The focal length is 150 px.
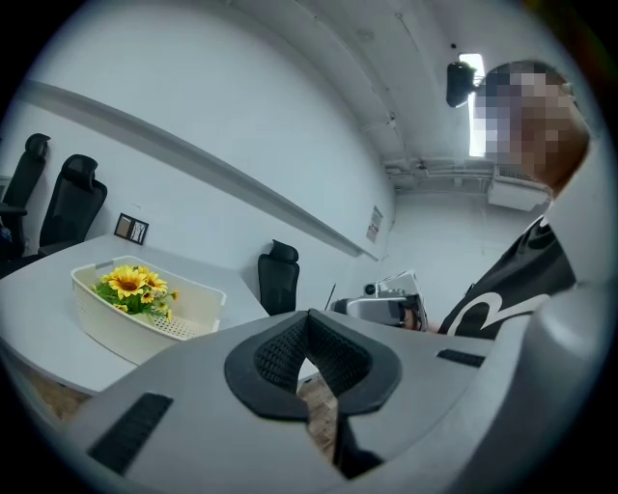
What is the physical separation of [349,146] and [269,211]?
1152 millimetres

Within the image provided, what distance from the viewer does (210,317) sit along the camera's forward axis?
353mm

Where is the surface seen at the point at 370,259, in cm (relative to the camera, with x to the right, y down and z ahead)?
(99.0, 24.5, 219.5)

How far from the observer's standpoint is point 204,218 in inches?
33.55

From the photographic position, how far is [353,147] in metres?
1.452

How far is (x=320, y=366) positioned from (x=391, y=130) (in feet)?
7.036

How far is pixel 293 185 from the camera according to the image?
1.082 metres

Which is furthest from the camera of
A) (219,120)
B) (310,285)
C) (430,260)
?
(430,260)

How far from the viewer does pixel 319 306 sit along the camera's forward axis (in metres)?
1.710

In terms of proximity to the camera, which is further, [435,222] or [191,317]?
[435,222]

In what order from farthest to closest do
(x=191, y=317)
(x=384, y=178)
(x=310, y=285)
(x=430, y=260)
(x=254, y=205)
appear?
(x=384, y=178)
(x=430, y=260)
(x=310, y=285)
(x=254, y=205)
(x=191, y=317)

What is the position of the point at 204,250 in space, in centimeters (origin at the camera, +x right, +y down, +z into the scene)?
(-71.6, 4.7, 88.5)

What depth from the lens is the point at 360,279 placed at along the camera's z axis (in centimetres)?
214.6

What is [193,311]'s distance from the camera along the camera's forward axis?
13.36 inches

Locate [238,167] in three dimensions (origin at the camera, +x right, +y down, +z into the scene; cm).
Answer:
(-43.6, -48.6, 81.4)

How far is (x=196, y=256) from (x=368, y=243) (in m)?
1.944

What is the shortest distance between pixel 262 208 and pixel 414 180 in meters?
2.407

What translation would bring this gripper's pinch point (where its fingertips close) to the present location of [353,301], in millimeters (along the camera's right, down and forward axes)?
(35, 0, 16)

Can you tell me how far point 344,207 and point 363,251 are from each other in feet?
2.548

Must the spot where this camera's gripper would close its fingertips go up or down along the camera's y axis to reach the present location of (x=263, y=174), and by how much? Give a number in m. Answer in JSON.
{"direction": "up", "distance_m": 0.531}

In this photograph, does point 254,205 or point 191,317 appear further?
point 254,205

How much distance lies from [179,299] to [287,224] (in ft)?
3.291

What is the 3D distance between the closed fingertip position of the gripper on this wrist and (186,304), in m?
0.442

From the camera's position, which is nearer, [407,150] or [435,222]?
[407,150]

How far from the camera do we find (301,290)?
58.60 inches

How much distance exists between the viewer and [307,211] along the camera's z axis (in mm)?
1208

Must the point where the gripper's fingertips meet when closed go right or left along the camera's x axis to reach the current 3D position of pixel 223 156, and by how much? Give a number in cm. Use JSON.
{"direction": "left", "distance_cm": 52.2}
